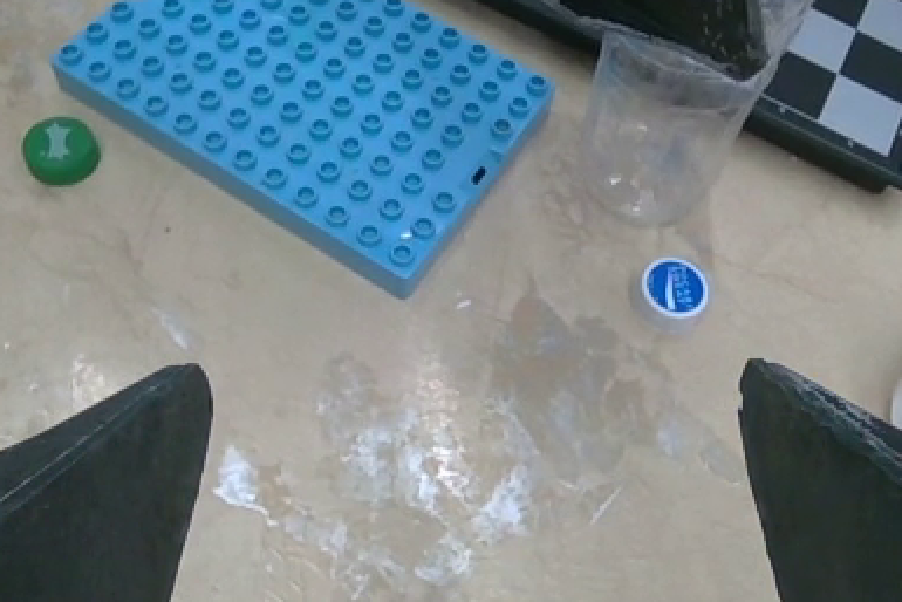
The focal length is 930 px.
Q1. Claim one: the blue studded plate located at <338, 108> is bigger than the green cap located at <64, 153>. Claim two: the green cap located at <64, 153> is bigger than the blue studded plate located at <338, 108>. Which claim is false, claim two or claim one?
A1. Claim two

Q2. A vertical line starts at the photo's centre and slides sideways. To cross the green cap located at <64, 153> before reaching a side edge, which way should it slide, left or right?
A2. Left

